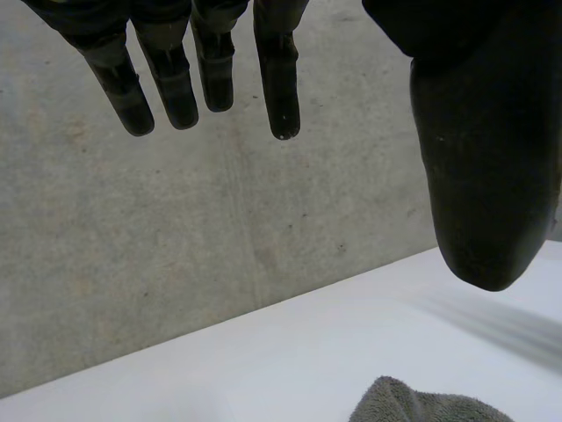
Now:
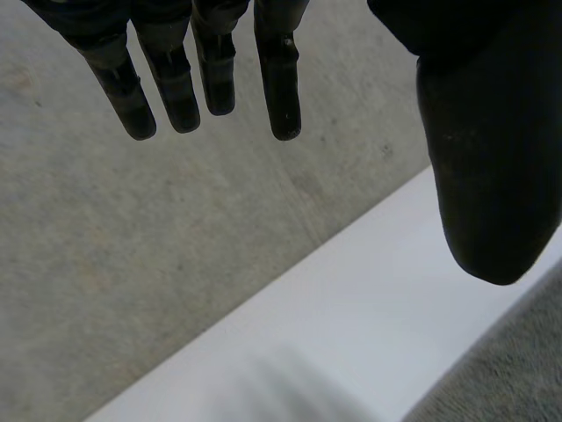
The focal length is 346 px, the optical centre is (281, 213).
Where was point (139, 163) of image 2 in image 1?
[140, 210]
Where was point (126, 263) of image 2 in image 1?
[107, 281]
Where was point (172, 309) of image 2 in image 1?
[130, 324]
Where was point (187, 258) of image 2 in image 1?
[154, 289]
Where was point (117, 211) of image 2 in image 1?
[112, 241]
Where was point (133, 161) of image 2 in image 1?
[136, 207]
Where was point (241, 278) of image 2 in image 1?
[190, 315]
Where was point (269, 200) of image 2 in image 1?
[231, 263]
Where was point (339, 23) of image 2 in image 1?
[334, 140]
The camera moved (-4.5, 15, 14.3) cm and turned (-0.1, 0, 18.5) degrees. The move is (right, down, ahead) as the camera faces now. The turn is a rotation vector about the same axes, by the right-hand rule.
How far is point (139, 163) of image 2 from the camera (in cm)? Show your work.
Same point in image 1: (140, 210)
Lens distortion: small
With the camera's turn undone = (140, 210) rotated by (0.1, 0, -18.5) degrees = (146, 254)
Disparity in y = 254 − 163 = 91 px
Pixels from centre = 254 − 213 = 41 px
Depth = (focal length × move down − pixels from centre × move ahead) ÷ disparity = (346 × 15 − 41 × 14.3) ÷ 91 = (5190 − 586.3) ÷ 91 = 4603.7 ÷ 91 = 50.6 cm
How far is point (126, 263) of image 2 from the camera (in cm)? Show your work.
Same point in image 1: (107, 281)
Lens distortion: small
With the camera's turn undone = (107, 281) rotated by (0.1, 0, -18.5) degrees = (138, 332)
Disparity in y = 332 − 263 = 69 px
Pixels from centre = 332 − 213 = 119 px
Depth = (focal length × move down − pixels from centre × move ahead) ÷ disparity = (346 × 15 − 119 × 14.3) ÷ 69 = (5190 − 1701.7) ÷ 69 = 3488.3 ÷ 69 = 50.6 cm
